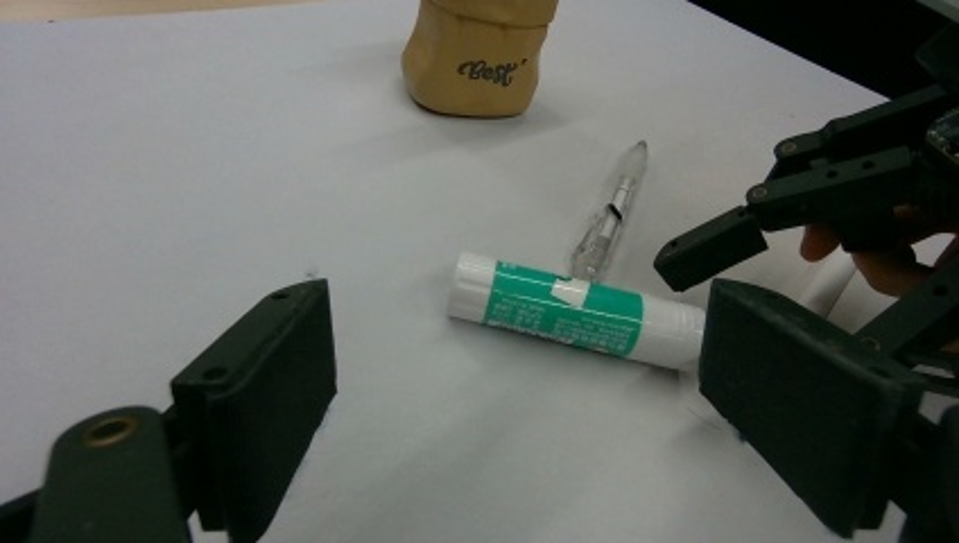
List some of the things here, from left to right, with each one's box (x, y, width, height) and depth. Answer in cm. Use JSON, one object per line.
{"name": "brown cup", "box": [403, 0, 156, 118], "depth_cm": 26.9}
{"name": "green and white glue stick", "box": [448, 253, 258, 118], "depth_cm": 17.9}
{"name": "clear plastic pen", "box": [570, 140, 77, 143], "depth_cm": 22.8}

